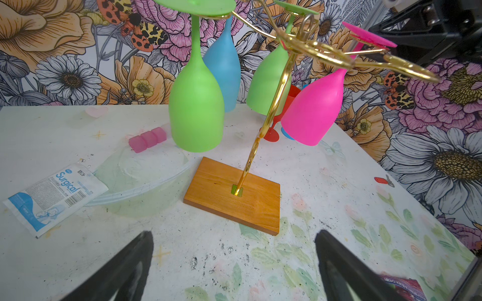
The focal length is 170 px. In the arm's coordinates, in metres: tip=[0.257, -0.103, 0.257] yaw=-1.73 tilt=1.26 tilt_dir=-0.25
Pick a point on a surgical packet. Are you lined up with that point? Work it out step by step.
Surgical packet: at (55, 193)
Going straight down, the gripper lands at: (195, 295)
Gap right in the image ≈ -0.281 m
Gap up in the image ≈ 0.134 m
Image right, in the arm's axes = (cos(yaw), sin(yaw)) = (cos(-1.73), sin(-1.73)) = (-0.159, -0.987)
Image up, in the arm's axes = (-sin(yaw), cos(yaw)) = (0.987, -0.159)
Move = gap right · image right + gap up · image up = -0.281 · (-0.159, -0.987) + 0.134 · (0.987, -0.159) = (0.177, 0.256) m
New position = tip + move = (0.257, -0.103) + (0.177, 0.256) = (0.434, 0.153) m
Length of the move = √(0.177² + 0.256²) = 0.311 m
Lined up (within 0.02 m)? 0.311 ≥ 0.02, so no
